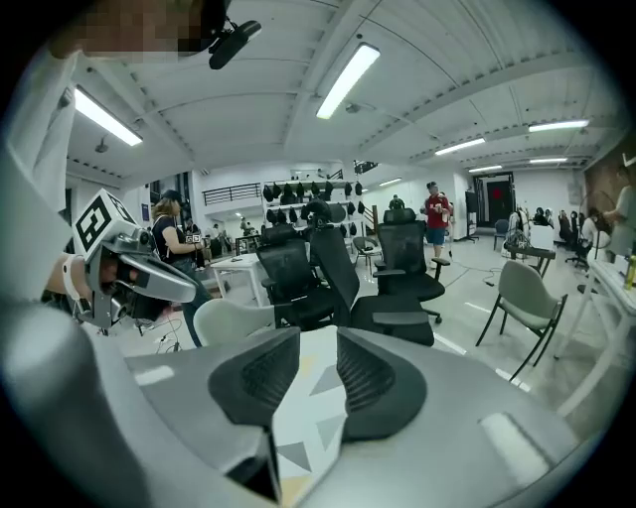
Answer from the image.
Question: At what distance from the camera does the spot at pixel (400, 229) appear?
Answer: 4.9 ft.

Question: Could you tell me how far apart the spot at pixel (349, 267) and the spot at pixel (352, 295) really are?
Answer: 0.7 ft.

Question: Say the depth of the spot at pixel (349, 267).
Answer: 3.3 ft.

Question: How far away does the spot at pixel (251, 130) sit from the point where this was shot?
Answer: 6.9 ft.

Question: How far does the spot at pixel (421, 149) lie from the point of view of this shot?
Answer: 10.5 ft.

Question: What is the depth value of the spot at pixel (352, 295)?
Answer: 2.9 ft.

